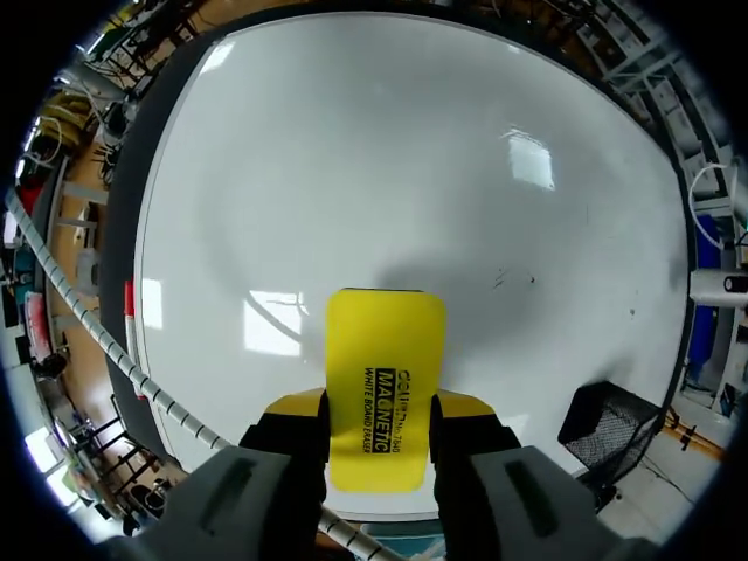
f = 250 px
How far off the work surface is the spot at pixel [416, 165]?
0.0 cm
